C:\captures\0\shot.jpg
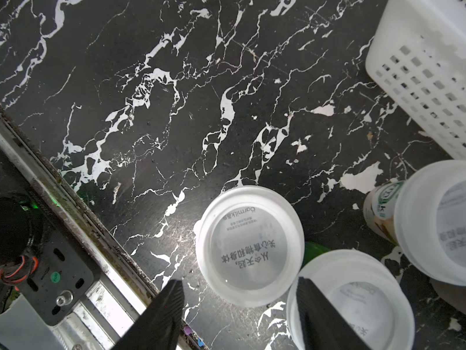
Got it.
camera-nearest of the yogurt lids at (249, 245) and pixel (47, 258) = the yogurt lids at (249, 245)
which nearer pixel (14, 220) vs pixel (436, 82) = pixel (436, 82)
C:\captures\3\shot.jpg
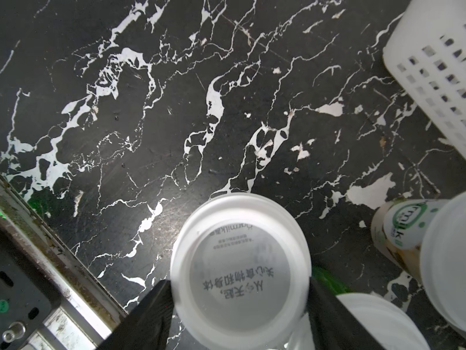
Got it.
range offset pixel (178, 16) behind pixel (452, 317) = 79 mm
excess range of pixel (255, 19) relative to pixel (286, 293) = 78 mm
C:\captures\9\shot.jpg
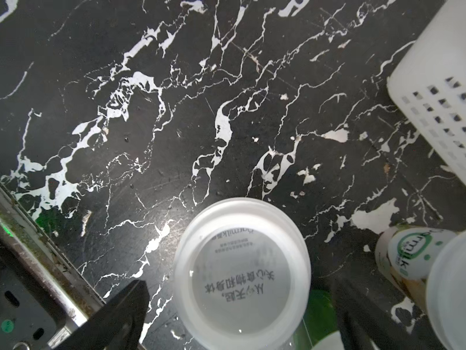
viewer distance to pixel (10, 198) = 180 mm
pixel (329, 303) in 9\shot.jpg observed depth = 142 mm
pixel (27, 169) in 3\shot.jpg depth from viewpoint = 178 mm
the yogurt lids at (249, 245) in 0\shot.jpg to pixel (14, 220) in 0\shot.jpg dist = 230 mm
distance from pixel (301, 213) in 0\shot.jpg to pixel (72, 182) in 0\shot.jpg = 247 mm
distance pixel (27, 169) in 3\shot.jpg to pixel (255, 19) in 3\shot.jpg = 233 mm
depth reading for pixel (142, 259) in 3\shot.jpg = 172 mm
